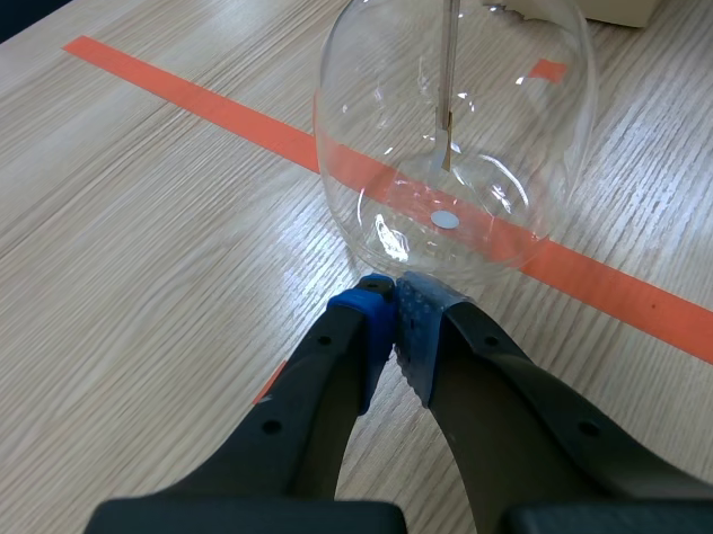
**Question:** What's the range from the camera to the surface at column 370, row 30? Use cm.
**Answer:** 28.1 centimeters.

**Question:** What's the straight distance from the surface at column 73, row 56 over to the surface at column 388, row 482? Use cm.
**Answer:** 36.2 centimeters.

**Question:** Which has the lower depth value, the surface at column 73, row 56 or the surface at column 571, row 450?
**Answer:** The surface at column 571, row 450.

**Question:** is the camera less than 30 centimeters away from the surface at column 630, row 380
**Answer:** Yep.

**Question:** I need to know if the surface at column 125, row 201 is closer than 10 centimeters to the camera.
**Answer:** Nope.

